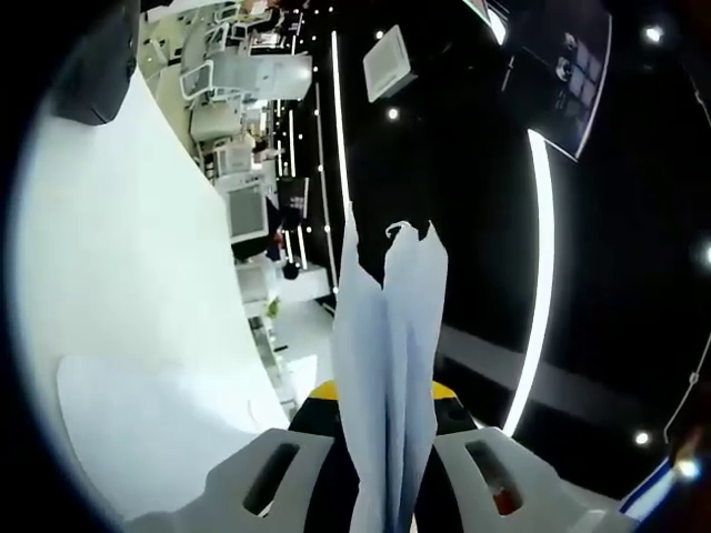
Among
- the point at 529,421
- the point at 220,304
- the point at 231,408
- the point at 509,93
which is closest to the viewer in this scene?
the point at 231,408

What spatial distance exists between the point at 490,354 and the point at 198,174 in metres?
2.881

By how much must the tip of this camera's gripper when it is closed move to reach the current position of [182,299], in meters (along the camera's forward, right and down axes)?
(0.073, -0.220, -0.014)

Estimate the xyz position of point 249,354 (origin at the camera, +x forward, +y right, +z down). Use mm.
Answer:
(610, -395, 269)

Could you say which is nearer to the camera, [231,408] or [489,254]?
[231,408]

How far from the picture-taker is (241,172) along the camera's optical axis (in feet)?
8.693

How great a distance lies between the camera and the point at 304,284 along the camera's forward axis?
591.3 cm

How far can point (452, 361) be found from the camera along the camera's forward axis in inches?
114.38

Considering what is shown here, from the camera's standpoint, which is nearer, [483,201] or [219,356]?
[219,356]

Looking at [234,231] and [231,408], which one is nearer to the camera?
[231,408]

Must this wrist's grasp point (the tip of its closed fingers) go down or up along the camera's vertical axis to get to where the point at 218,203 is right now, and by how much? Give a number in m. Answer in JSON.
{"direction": "up", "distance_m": 0.243}

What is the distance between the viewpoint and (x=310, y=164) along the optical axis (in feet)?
19.317

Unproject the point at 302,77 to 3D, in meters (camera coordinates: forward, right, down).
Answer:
(4.453, -1.987, -5.066)

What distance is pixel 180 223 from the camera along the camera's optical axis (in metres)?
0.222

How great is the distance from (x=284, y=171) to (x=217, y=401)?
278.41 inches

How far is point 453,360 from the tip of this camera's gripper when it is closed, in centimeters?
319.0

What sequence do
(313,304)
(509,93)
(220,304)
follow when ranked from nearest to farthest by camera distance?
(220,304) → (509,93) → (313,304)

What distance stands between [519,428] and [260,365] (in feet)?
9.923

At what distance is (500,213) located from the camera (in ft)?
6.555

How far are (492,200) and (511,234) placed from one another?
38.6 cm

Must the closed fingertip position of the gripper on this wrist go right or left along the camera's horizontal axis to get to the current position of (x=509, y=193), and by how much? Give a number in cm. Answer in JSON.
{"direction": "right", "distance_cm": 123.7}

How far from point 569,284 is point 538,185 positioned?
0.900 meters

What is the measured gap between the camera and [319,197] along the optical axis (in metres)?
5.621

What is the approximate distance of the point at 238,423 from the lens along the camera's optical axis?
0.772 ft

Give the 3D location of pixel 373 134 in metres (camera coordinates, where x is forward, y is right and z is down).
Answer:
(3.289, -0.056, -2.101)

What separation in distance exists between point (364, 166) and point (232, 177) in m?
2.134

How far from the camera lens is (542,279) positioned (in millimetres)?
1461
